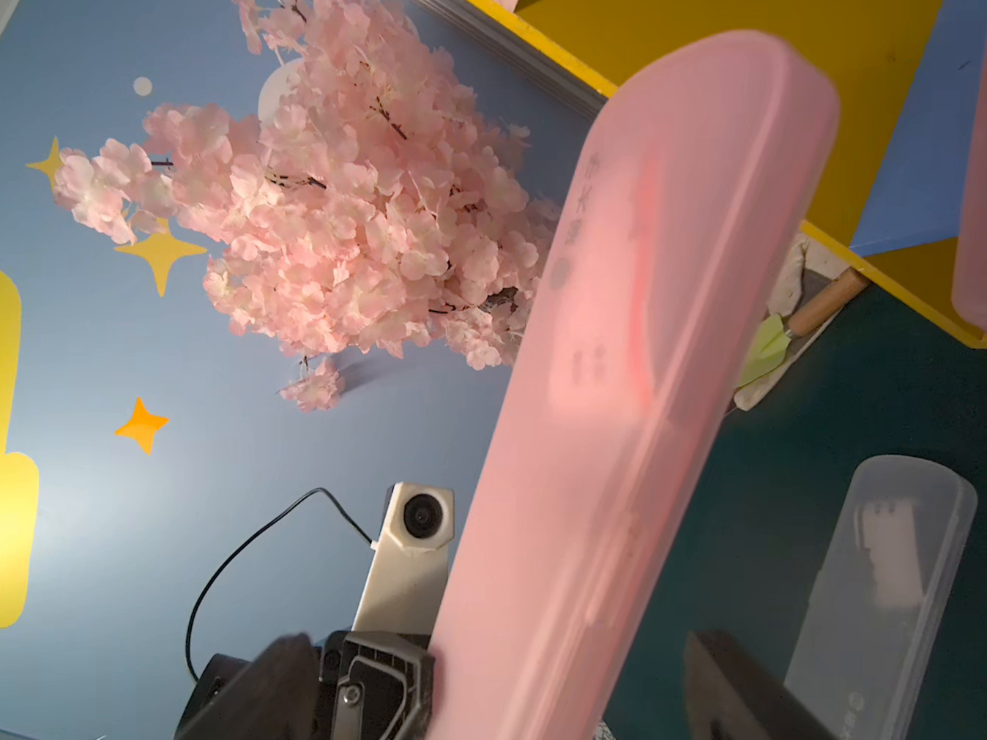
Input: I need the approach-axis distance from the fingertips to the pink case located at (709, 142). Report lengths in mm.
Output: 53
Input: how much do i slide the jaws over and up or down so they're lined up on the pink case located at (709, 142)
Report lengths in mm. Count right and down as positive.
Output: [41, -84]
